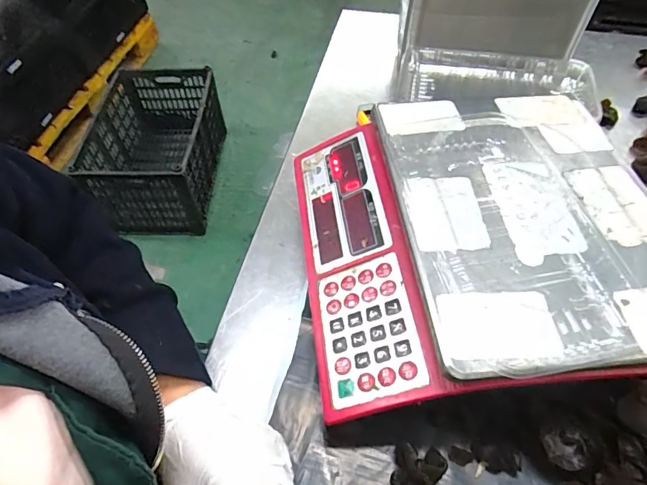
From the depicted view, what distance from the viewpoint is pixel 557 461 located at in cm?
34.8

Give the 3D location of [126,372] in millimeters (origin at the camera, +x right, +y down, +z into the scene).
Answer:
(-111, 73, 252)

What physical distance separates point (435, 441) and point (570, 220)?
8.47 inches

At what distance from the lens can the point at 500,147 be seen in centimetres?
42.1

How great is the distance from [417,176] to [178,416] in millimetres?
280

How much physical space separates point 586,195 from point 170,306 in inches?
14.56

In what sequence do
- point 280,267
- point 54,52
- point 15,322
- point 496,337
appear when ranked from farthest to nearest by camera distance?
point 54,52 > point 280,267 > point 496,337 > point 15,322

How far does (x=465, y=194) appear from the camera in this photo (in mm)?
398

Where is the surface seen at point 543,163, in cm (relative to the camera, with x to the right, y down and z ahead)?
(20.1, -7.2, 41.5)

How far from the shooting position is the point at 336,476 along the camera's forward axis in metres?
0.364

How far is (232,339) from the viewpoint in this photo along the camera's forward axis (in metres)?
0.434

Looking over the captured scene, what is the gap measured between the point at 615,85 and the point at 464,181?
0.448m

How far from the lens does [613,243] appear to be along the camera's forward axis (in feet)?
1.199

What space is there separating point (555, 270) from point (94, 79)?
1.962m

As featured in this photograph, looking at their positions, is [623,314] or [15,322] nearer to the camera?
[15,322]

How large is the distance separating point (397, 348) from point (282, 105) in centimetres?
175.2

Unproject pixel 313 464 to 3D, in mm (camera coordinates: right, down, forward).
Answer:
(-8, 182, 370)

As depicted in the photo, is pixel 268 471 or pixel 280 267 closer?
pixel 268 471

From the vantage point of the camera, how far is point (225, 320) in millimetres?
449

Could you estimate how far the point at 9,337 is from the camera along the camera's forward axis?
212 mm

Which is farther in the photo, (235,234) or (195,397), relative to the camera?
(235,234)

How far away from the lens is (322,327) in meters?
0.396

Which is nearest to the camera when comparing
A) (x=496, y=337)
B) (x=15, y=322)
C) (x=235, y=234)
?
(x=15, y=322)
